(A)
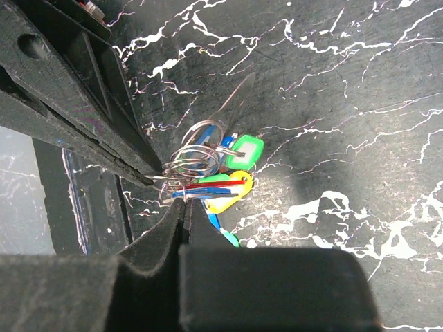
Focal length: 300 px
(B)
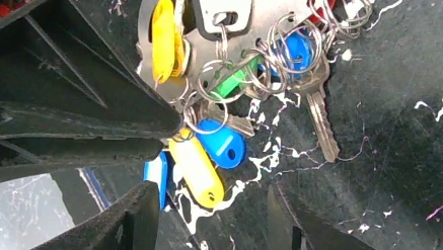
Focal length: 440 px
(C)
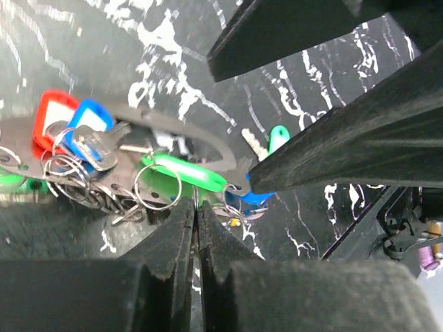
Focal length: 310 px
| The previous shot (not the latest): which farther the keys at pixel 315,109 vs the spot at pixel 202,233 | the spot at pixel 202,233 |
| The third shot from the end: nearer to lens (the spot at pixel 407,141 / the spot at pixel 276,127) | the spot at pixel 407,141 |
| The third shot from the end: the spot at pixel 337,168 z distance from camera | 23.8 centimetres |
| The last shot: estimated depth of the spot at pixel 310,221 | 30.5 centimetres |
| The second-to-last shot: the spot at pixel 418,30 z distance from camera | 15.7 centimetres |
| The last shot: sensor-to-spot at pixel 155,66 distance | 21.9 centimetres |
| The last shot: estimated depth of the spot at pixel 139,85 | 21.2 centimetres |
